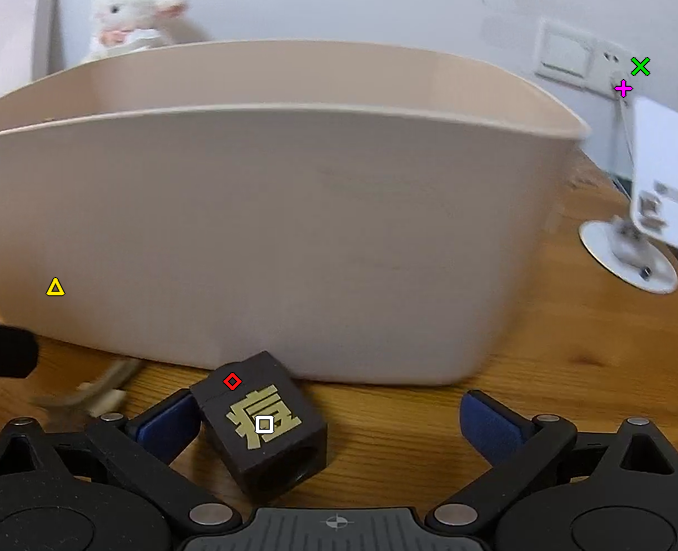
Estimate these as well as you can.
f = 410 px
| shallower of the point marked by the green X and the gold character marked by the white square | The gold character marked by the white square |
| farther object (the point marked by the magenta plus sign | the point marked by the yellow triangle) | The point marked by the magenta plus sign |
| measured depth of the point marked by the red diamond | 12.4cm |
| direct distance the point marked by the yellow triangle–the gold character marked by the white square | 10.4cm |
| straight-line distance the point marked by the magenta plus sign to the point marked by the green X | 5.9cm |
